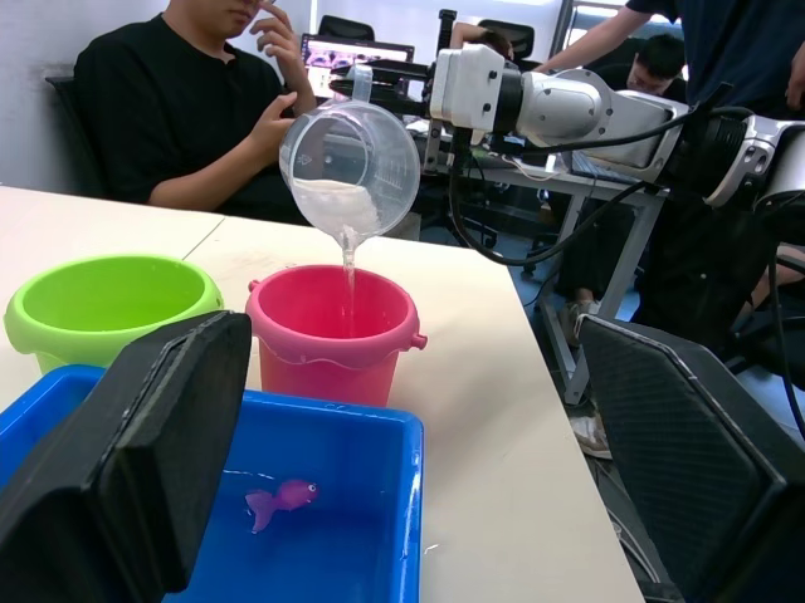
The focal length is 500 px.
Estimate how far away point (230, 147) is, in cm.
101.1
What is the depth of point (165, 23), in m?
0.930
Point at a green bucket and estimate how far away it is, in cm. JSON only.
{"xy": [77, 313], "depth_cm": 33.6}
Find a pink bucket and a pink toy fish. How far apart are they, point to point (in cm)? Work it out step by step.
Pink bucket: at (315, 357), depth: about 29.1 cm
Pink toy fish: at (297, 493), depth: about 26.8 cm
Offset across the image: about 7.2 cm
Depth offset = 29.1 - 26.8 = 2.3 cm
Straight-line distance = sqrt(offset across the image^2 + depth offset^2) = sqrt(7.2^2 + 2.3^2) = 7.6 cm
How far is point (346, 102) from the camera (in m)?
0.320
